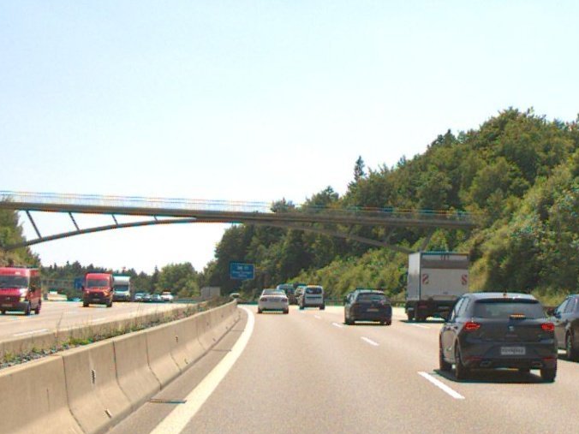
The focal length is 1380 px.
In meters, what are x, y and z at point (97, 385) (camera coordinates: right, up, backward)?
(-2.05, -1.72, -14.77)

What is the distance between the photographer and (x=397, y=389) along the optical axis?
20.9m

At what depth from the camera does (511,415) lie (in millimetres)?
16582

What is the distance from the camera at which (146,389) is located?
17947mm

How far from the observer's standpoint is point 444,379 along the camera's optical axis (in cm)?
2300

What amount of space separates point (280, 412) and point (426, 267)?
47.5 m

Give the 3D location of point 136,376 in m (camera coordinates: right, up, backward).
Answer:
(-1.98, -1.98, -17.99)

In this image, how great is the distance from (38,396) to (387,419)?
5.51 metres

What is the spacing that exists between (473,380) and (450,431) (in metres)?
7.09

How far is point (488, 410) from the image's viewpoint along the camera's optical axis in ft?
56.6

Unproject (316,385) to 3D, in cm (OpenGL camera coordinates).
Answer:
(42, -249, -2138)

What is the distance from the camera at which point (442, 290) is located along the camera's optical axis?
2515 inches

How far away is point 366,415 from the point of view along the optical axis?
54.0ft

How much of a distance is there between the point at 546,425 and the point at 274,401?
4388 mm

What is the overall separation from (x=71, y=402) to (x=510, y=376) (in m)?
12.7

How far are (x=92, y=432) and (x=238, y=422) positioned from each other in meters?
2.79

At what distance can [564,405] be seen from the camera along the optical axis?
18.0 meters

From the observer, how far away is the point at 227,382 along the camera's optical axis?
21899 mm
